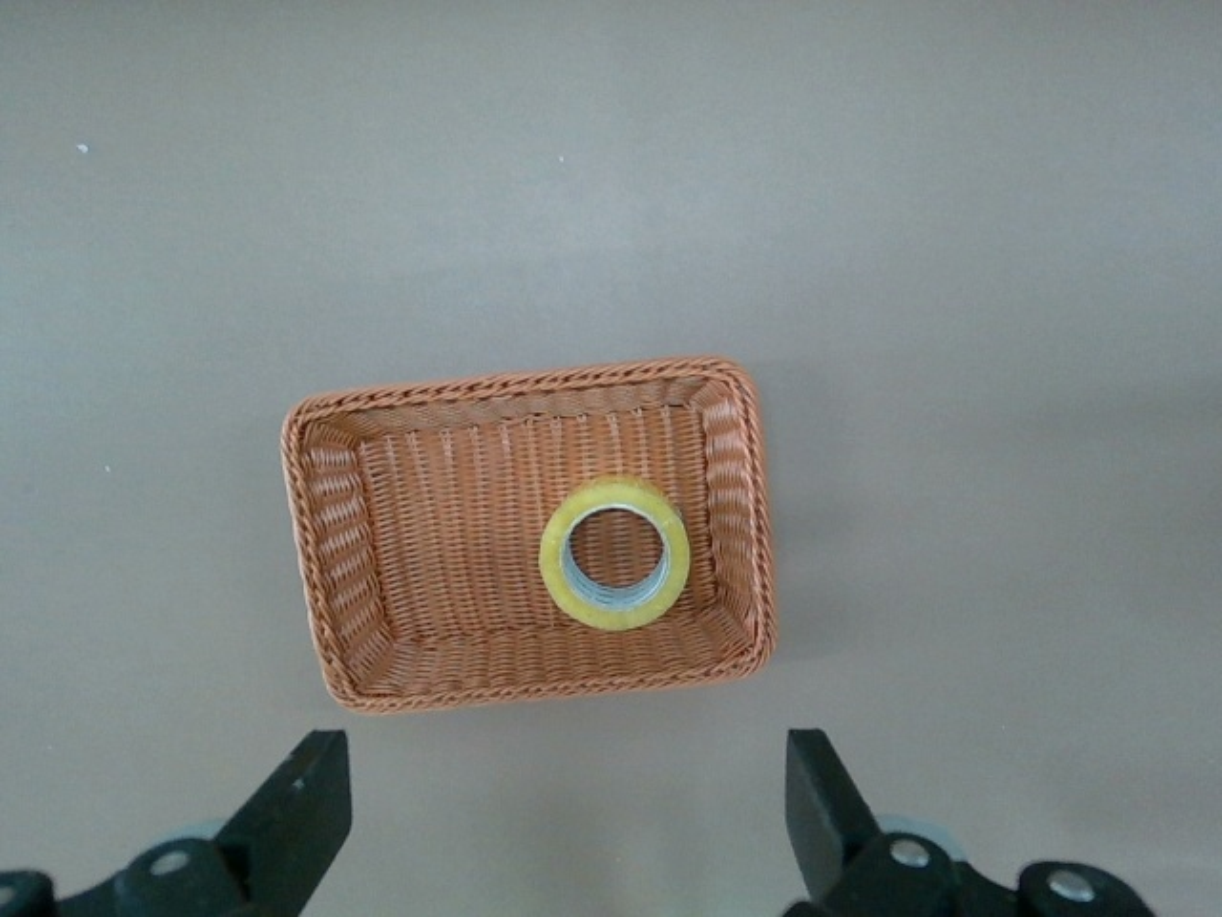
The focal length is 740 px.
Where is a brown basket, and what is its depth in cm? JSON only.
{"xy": [426, 488], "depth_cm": 59.1}
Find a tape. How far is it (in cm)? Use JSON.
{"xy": [600, 606], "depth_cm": 56.4}
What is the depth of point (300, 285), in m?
0.567
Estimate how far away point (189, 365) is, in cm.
57.4
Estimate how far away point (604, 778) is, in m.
0.627
